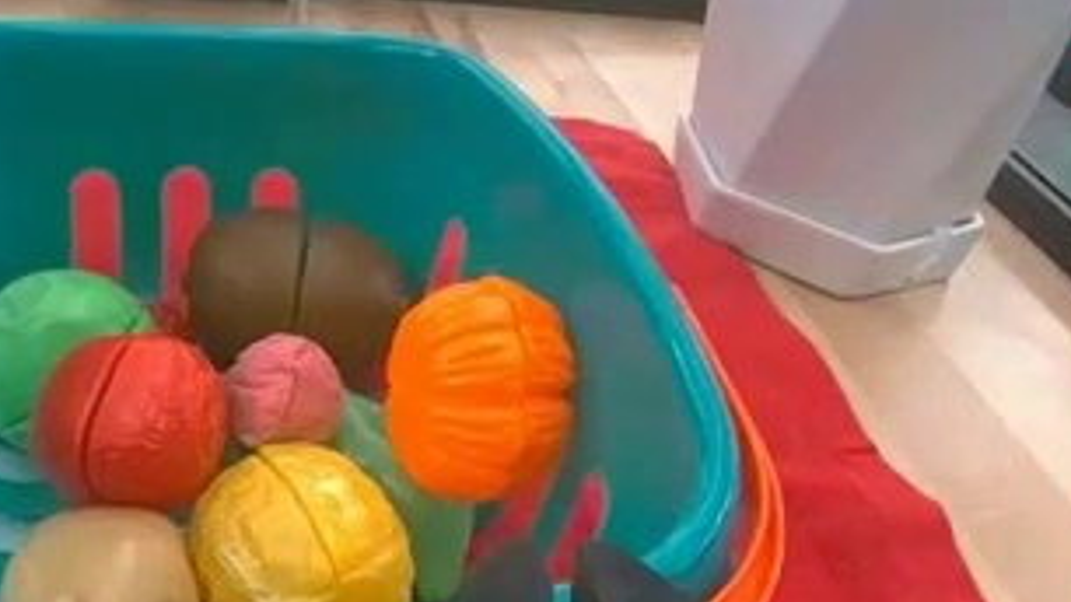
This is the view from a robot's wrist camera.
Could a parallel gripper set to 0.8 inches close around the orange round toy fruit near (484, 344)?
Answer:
No.
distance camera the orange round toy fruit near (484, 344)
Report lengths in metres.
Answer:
0.253 metres.
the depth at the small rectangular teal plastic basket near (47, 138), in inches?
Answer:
12.5 inches.
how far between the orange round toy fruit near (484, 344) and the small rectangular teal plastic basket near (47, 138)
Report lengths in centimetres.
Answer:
15.1 centimetres.
